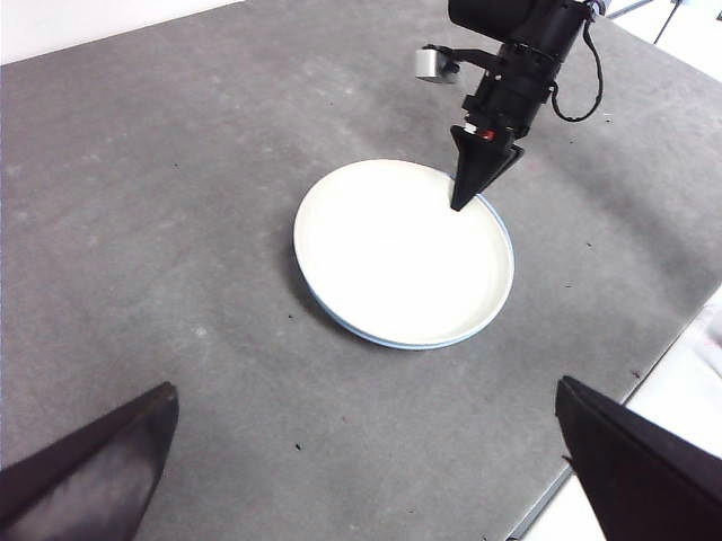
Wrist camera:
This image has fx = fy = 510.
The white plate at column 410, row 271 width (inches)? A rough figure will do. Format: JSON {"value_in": 8}
